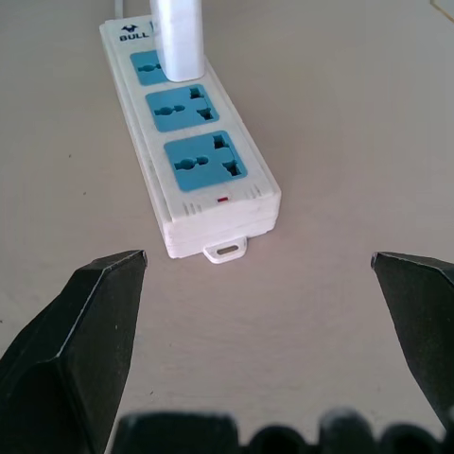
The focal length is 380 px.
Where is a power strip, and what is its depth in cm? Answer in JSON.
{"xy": [214, 191], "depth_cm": 17.6}
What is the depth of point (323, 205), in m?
0.211
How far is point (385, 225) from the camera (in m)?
0.207
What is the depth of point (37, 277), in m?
0.182
